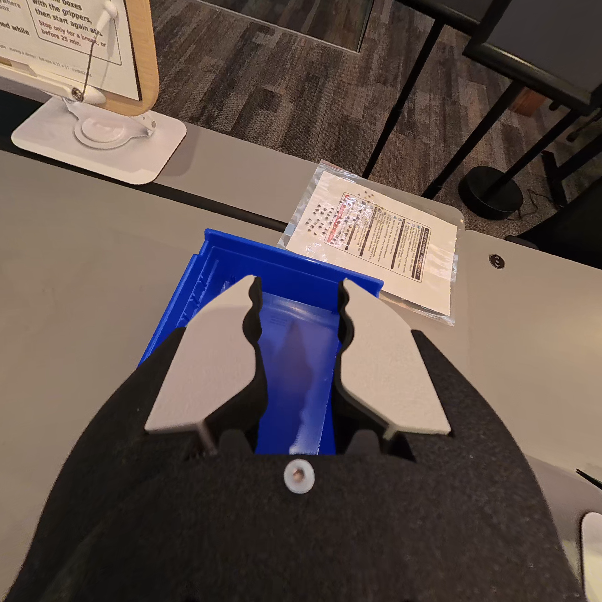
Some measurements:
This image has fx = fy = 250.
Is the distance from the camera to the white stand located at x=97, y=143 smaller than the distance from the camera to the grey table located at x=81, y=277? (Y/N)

N.

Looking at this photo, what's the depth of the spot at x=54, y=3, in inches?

9

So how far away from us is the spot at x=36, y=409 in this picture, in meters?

0.28

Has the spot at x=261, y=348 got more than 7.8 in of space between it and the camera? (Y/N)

Y.

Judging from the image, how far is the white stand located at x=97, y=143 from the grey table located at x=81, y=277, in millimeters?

240

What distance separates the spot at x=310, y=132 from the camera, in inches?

63

